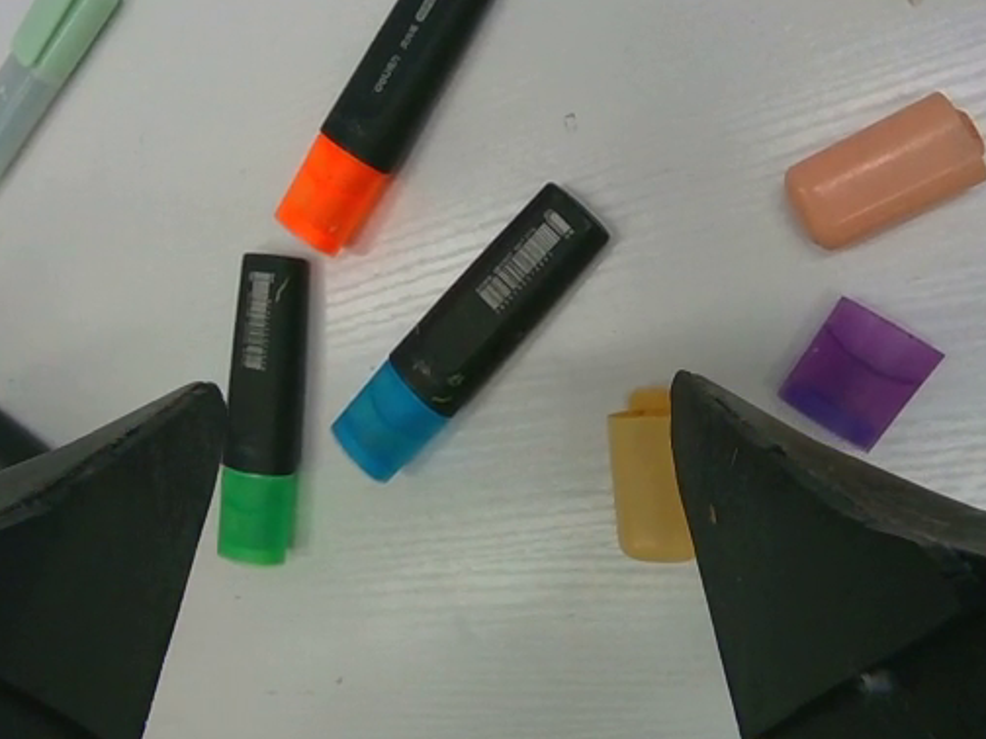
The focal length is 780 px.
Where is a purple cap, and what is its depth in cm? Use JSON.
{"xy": [861, 370], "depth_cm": 18.8}
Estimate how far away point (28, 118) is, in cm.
30.3
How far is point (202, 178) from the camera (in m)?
0.28
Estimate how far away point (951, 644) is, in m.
0.06
